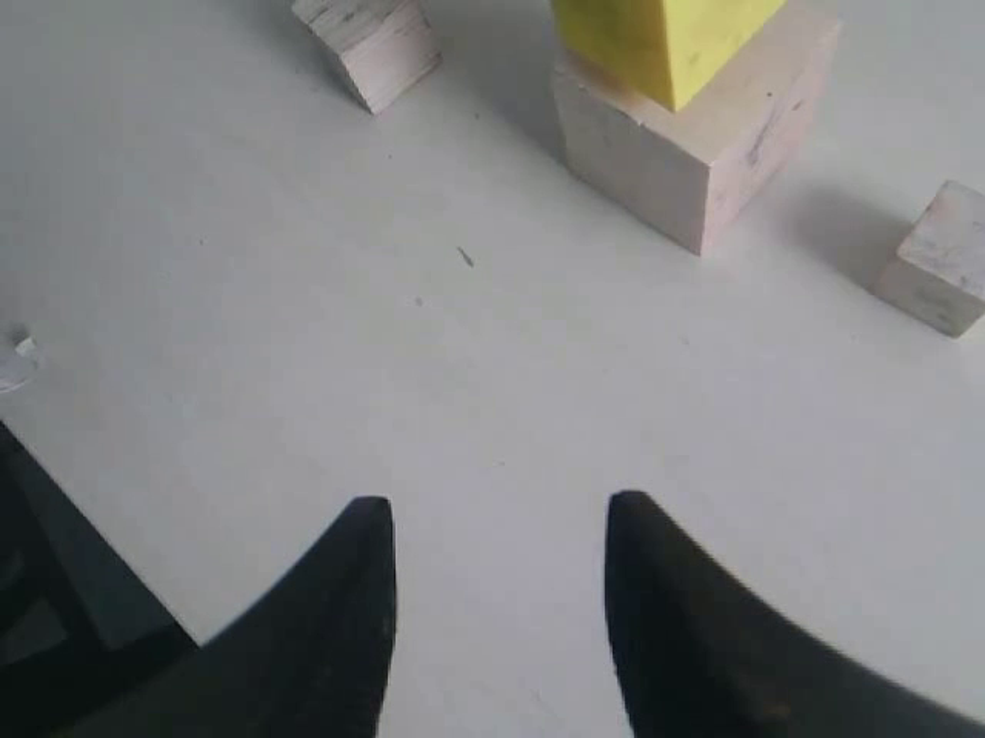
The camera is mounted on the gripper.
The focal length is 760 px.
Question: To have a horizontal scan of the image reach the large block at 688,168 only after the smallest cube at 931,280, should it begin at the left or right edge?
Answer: right

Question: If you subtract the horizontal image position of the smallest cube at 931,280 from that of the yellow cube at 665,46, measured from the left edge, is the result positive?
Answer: no

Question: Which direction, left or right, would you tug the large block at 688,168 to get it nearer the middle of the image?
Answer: left

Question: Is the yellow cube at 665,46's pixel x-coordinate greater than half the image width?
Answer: yes

